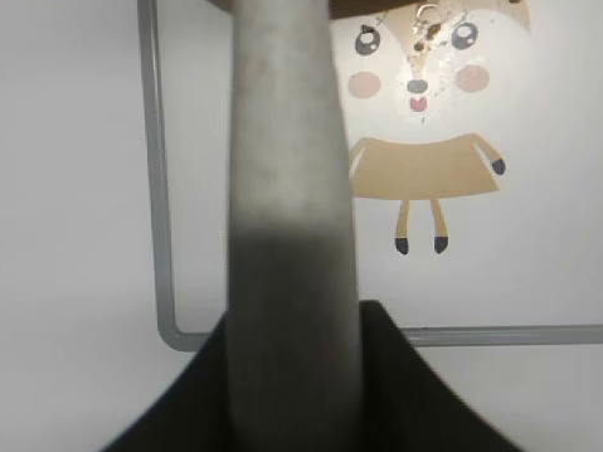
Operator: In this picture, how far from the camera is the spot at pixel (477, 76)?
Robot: ~0.248 m
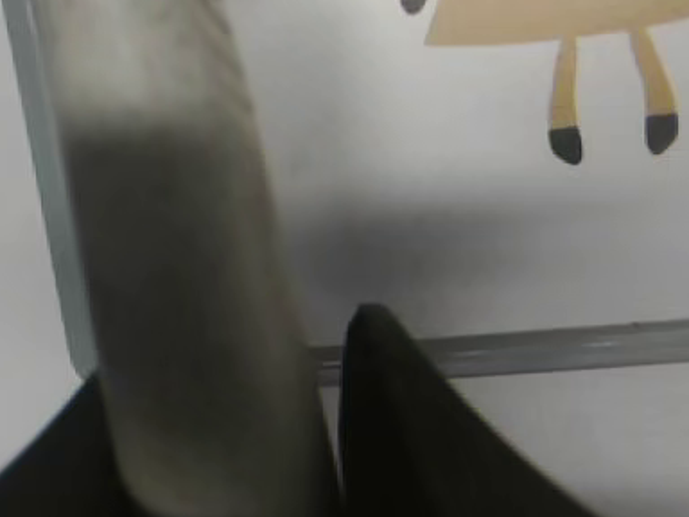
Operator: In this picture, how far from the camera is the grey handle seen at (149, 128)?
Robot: ~0.073 m
